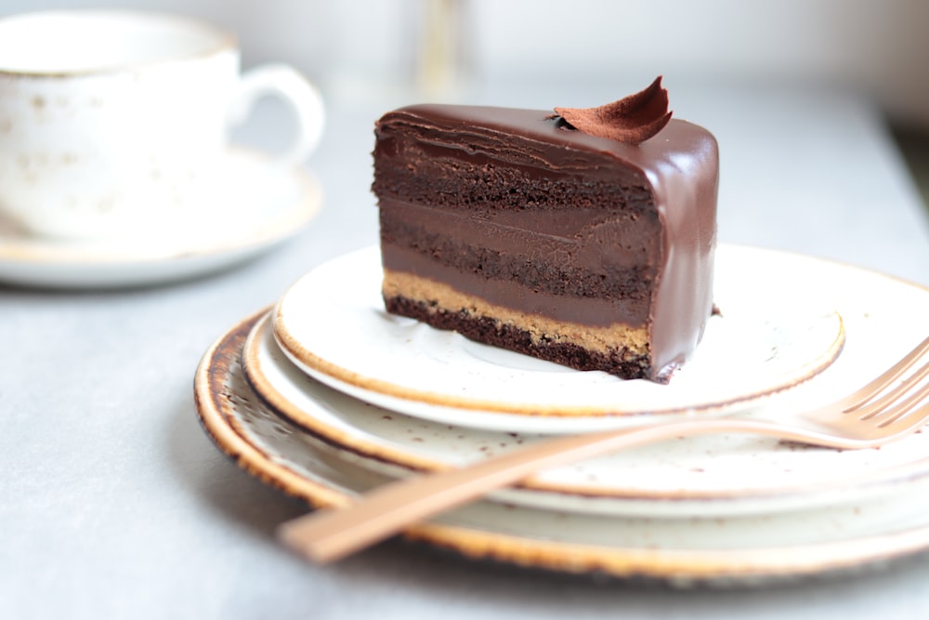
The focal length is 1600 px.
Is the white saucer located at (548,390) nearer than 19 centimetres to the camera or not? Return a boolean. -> False
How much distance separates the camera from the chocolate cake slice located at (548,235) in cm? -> Approximately 46.7 centimetres.
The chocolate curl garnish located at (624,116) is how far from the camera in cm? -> Approximately 46.3 centimetres.
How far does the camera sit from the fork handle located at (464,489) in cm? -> Approximately 35.7 centimetres.
